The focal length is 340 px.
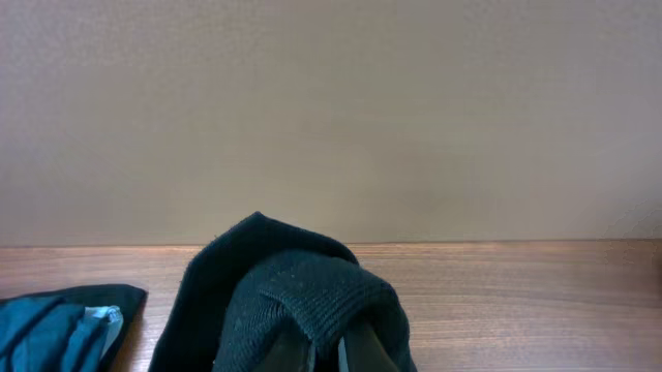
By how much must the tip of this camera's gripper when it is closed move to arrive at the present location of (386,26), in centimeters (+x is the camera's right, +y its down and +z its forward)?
(5.0, -17.8, 20.5)

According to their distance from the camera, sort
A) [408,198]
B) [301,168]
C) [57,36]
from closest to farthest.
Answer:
[57,36]
[301,168]
[408,198]

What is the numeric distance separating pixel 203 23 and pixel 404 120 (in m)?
0.23

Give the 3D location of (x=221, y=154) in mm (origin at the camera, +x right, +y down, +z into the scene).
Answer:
(-135, -40, 412)

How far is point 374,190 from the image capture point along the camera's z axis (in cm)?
48.3

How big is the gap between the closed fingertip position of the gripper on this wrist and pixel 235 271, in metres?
0.03

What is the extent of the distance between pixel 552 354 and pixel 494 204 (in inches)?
9.15

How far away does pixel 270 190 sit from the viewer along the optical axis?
18.58 inches

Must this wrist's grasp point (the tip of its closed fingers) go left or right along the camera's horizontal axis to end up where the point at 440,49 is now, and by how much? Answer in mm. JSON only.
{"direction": "right", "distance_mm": 105}

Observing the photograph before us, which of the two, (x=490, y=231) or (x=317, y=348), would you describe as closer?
(x=317, y=348)

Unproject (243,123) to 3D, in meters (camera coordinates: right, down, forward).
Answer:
(-0.099, -0.071, 0.376)

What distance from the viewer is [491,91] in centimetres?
36.0

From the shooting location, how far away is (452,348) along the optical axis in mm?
485

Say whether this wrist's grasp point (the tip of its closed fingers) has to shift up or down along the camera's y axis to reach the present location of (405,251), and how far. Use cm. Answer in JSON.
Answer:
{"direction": "down", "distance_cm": 8.0}

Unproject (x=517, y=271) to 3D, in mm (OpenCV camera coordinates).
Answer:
(322, 146, 577)

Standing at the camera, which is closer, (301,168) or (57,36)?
(57,36)

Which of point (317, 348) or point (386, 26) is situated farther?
point (386, 26)

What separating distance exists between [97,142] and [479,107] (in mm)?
441

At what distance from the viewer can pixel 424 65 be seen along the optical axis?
1.091ft

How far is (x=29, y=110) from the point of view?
34.8 cm

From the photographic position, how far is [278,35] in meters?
0.30

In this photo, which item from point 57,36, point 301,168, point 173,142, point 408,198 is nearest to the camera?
point 57,36

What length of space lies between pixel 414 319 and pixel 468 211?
190mm

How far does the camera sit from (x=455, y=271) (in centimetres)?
57.1

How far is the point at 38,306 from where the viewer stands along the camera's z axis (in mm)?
423

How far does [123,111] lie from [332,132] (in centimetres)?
22.7

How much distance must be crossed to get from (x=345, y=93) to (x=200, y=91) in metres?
0.15
